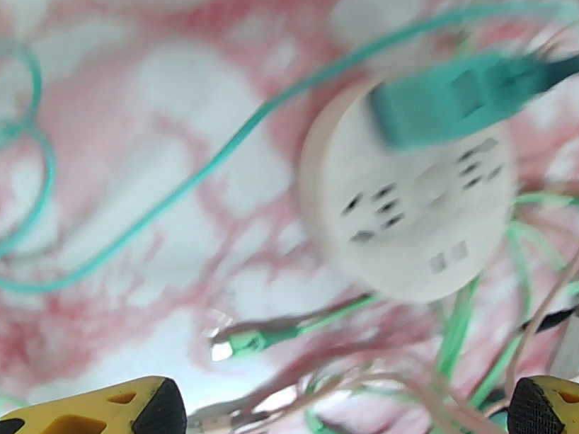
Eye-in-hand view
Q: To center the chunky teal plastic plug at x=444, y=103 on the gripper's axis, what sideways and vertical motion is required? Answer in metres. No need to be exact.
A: 0.04 m to the right, 0.03 m up.
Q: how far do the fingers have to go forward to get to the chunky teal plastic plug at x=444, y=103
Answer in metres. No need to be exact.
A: 0.08 m.
